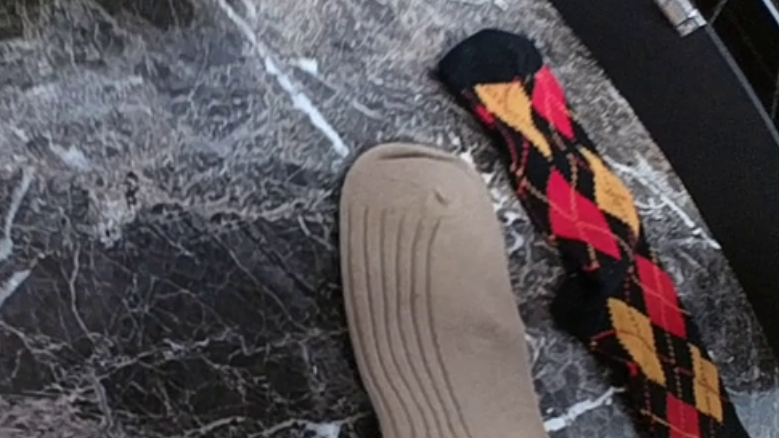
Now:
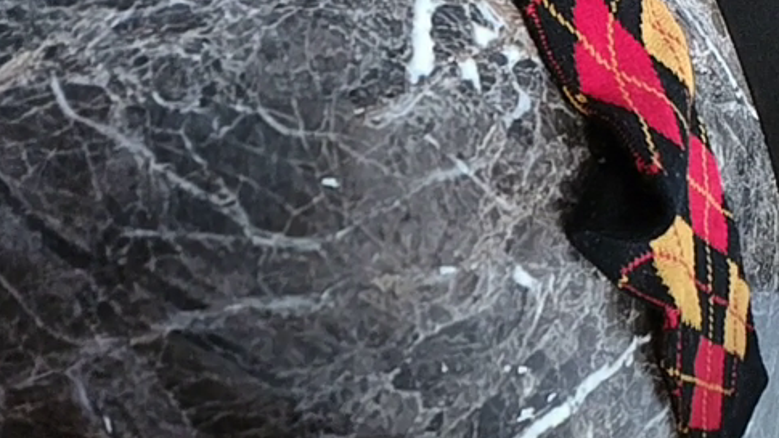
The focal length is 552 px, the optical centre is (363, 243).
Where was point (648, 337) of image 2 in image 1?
[622, 389]
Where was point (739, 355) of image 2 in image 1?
[716, 418]
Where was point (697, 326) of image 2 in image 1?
[662, 384]
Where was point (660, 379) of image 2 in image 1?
[639, 421]
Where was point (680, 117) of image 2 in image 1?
[622, 244]
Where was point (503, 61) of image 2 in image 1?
[505, 220]
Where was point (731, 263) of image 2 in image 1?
[692, 346]
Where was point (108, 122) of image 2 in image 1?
[323, 238]
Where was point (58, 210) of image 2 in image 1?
[302, 272]
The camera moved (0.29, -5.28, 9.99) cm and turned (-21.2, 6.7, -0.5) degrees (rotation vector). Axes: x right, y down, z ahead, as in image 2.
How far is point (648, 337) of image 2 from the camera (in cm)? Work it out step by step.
In image 1: (622, 389)
Lens distortion: too large to triangulate
Depth: about 15.9 cm
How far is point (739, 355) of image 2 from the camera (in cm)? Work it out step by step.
In image 1: (716, 418)
Lens distortion: too large to triangulate
Depth: about 20.0 cm
